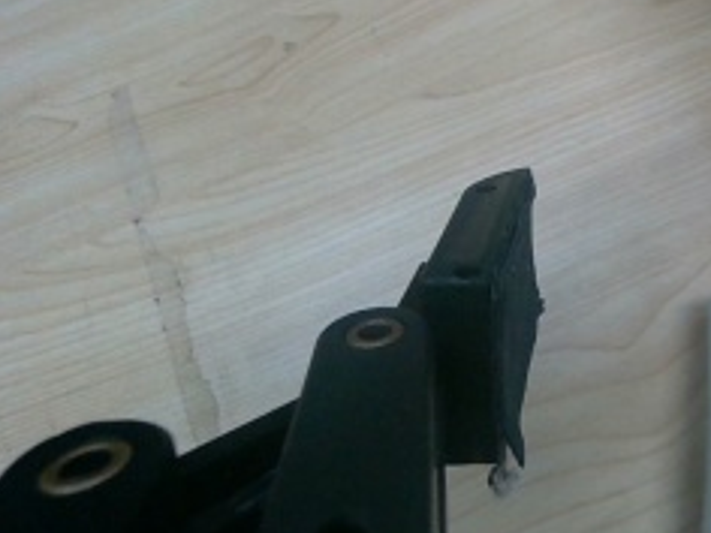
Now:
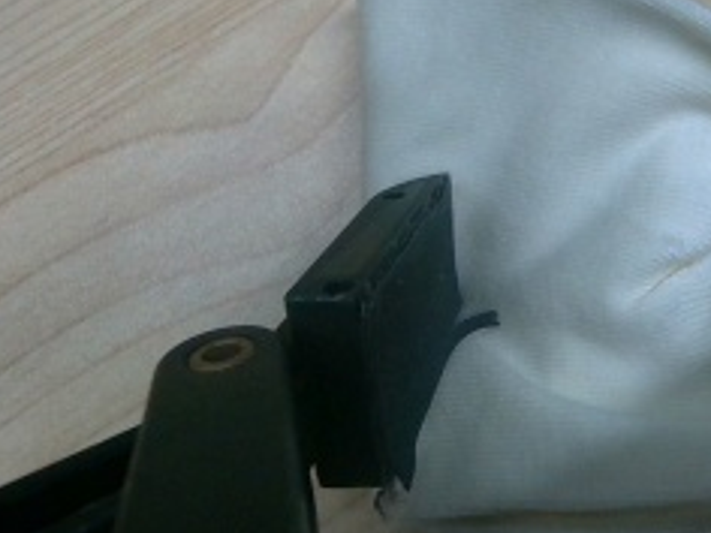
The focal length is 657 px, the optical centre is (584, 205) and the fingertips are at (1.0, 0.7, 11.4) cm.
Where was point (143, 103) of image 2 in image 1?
[564, 327]
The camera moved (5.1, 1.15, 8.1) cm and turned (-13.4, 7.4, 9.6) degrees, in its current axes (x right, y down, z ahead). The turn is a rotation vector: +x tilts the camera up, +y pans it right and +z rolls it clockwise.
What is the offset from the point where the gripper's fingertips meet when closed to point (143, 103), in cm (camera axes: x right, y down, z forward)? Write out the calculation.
In image 1: (564, 327)
Lens distortion: small
With the camera's turn undone = (564, 327) rotated by (13.4, -7.4, -9.6) degrees = (487, 182)
Shift in x = 487 - 143 = 344 px
Pixels from centre = 487 - 584 = -97 px
Depth = (focal length * move right - pixels from centre * move ahead) / shift = (657 * 5.1 - (-97) * 8.1) / 344 = (3350.7 - (-785.7)) / 344 = 4136.4 / 344 = 12.0 cm
Right of the camera = (x - centre x) * depth / focal length = (143 - 584) * 12.0 / 657 = -8.1 cm
Down from the camera = (y - centre y) * depth / focal length = (103 - 205) * 12.0 / 657 = -1.9 cm
Offset = (right, down, depth) - fingertips = (-8.1, -1.9, 12.0) - (1.0, 0.7, 11.4) = (-9.1, -2.6, 0.6) cm
Between the fingers? no
